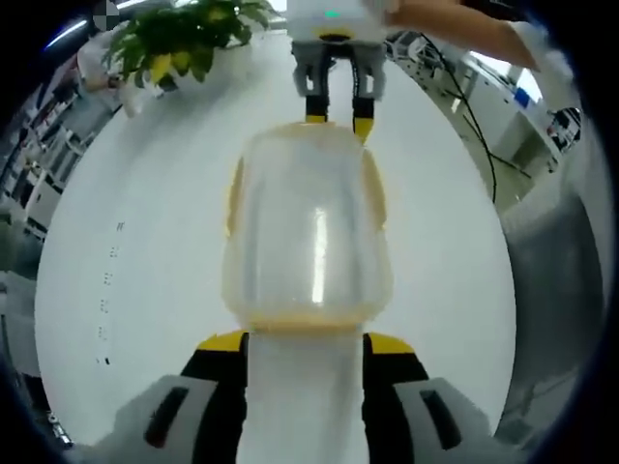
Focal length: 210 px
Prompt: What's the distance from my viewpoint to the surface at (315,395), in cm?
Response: 14.7 centimetres

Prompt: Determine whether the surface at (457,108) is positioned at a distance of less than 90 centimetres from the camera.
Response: No

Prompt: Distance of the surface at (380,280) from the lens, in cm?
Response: 18.7 centimetres

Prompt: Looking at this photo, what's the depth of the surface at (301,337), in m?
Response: 0.171 metres

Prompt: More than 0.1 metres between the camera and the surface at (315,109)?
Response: Yes

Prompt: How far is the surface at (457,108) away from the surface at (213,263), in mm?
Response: 3097 millimetres

